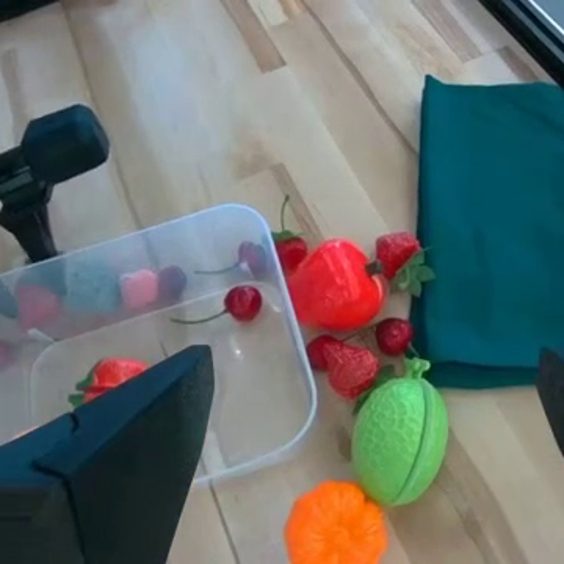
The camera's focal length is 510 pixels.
[request] Along the approach direction, how far must the gripper still advance to reach the dark green rectangular cloth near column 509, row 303? Answer in mm.
[reply] 206 mm
[request] Should the end effector go left or right so it's aligned with the orange bumpy ball?
[reply] left
[request] Based on this wrist cam shot, is the dark green rectangular cloth left of where the TCP is now? Answer yes or no.
[reply] no
[request] I need to know whether the strawberry near column 353, row 362 is less than 100 mm from the hand's fingertips. Answer yes or no.
[reply] no
